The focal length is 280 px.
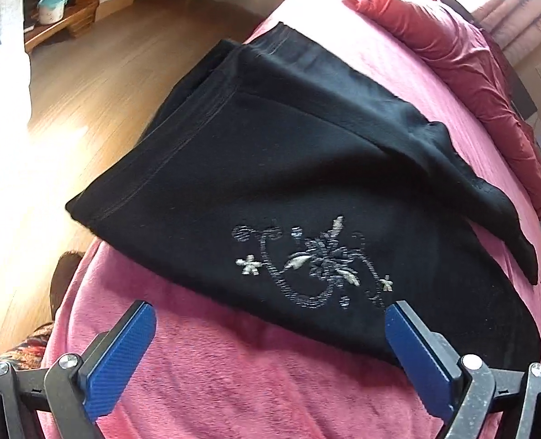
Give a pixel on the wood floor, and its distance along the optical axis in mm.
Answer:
[92, 82], 676 mm

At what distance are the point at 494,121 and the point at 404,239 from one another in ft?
3.678

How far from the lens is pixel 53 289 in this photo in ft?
1.338

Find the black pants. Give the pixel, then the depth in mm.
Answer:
(275, 173), 189 mm

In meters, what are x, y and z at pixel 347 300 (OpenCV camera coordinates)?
(0.049, 0.052, 0.172)

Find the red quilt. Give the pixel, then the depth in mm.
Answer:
(457, 51), 742 mm

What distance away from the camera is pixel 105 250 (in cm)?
14.3

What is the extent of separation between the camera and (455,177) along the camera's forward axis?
0.930 ft

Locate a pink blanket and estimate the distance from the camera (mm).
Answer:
[229, 401], 123 mm

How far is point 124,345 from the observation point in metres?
0.077

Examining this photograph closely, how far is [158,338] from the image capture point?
0.128 m

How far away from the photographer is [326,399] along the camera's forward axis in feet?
0.480

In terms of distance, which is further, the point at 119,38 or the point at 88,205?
the point at 119,38

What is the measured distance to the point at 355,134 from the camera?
0.773ft

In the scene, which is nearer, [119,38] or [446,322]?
[446,322]

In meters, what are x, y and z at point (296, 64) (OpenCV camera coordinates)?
(0.031, -0.181, 0.291)

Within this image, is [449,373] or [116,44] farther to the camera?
[116,44]

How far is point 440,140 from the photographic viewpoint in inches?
13.44

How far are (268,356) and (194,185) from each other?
0.360 feet

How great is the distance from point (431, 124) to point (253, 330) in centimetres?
38.9

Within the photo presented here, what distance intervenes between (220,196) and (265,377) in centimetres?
11.0
